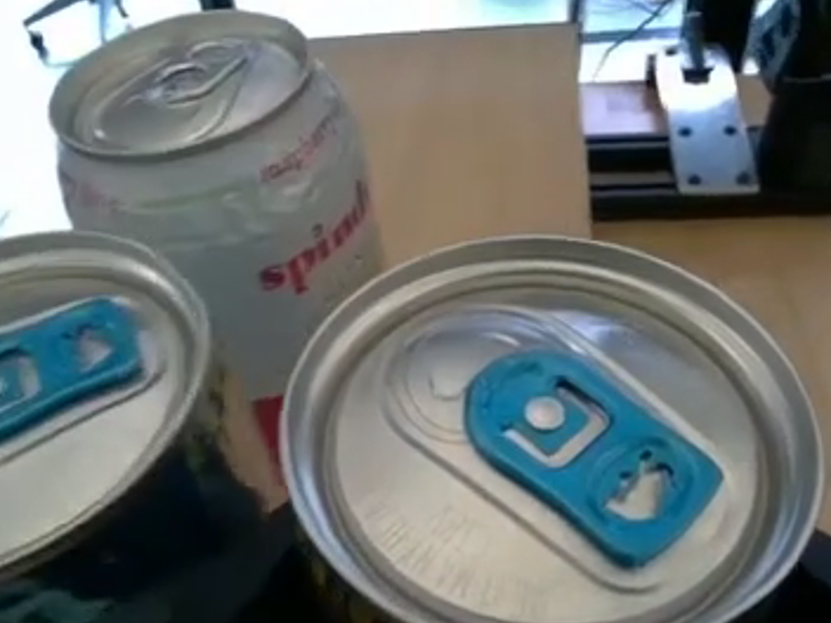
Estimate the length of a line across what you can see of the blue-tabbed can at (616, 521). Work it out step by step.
Real size ≈ 5.2 cm
Edge pixels: (301, 521), (815, 521)
Size in the image = 815 − 301 = 514 px
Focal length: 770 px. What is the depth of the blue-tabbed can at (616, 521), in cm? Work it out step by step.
Distance = focal length × real size ÷ size in the image = 770 × 5.2 ÷ 514 = 7.8 cm
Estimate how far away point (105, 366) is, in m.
0.08
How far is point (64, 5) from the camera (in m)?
2.57
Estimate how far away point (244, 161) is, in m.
0.14
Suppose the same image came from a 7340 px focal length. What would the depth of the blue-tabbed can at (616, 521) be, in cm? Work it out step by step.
Distance = focal length × real size ÷ size in the image = 7340 × 5.2 ÷ 514 = 74.3 cm
